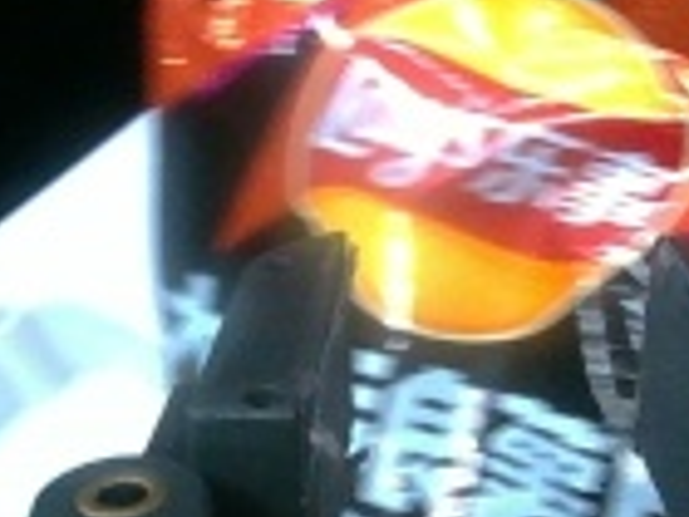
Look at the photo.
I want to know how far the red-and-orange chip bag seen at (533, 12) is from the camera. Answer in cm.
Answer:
15.8
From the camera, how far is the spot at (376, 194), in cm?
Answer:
16.4
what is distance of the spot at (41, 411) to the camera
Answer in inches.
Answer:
14.5
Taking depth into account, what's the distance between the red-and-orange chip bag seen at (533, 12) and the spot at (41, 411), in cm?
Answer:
26.4
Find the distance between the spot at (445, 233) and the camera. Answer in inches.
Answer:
6.3
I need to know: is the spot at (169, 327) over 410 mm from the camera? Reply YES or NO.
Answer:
NO
